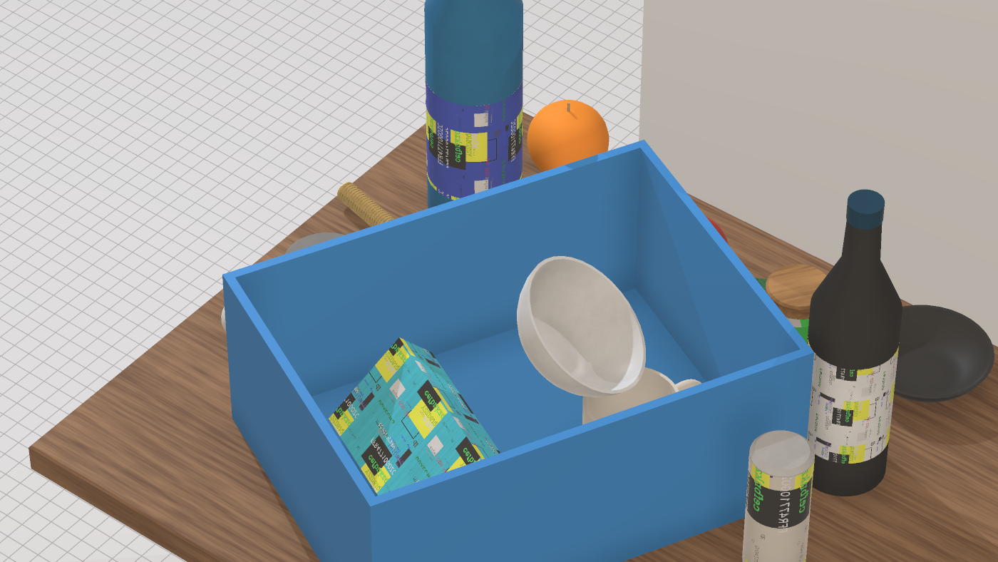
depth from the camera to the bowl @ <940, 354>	319 centimeters
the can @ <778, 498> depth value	292 centimeters
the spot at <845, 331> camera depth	295 centimeters
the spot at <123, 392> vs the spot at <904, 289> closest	the spot at <123, 392>
